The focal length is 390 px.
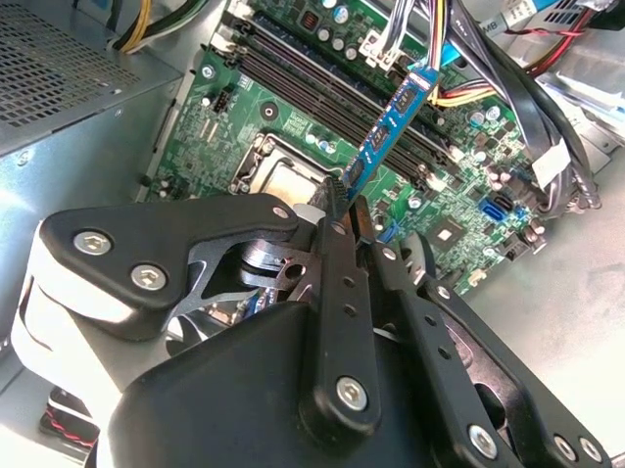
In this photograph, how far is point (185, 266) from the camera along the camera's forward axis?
0.081 m

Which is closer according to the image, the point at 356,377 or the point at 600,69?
the point at 356,377

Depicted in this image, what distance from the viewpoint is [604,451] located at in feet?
0.273

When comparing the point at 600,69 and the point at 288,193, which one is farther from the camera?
the point at 288,193

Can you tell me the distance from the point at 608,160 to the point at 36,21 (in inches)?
13.43

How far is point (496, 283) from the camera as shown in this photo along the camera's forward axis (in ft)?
0.923

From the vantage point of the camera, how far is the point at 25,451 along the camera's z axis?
0.617ft

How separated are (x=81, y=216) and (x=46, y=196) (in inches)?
4.35

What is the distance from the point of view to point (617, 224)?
0.217 metres

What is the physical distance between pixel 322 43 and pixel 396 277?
0.157 m

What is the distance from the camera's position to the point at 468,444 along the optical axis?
65mm

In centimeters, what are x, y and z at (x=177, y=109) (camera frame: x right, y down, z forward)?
(-9.1, -8.4, 26.0)

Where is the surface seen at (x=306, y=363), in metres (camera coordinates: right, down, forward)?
(-0.001, 0.025, 0.074)

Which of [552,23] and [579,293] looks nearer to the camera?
[552,23]

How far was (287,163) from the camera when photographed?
25.8 cm

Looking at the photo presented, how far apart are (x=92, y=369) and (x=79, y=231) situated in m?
0.026

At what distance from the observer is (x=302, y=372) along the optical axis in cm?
7.4

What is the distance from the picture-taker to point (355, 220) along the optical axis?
0.149 metres

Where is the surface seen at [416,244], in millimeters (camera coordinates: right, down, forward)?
(64, 6, 239)

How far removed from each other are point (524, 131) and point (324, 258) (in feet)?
0.389

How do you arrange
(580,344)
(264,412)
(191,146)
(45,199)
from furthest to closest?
(191,146) → (580,344) → (45,199) → (264,412)

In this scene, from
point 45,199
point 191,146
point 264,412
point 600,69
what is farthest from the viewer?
point 191,146
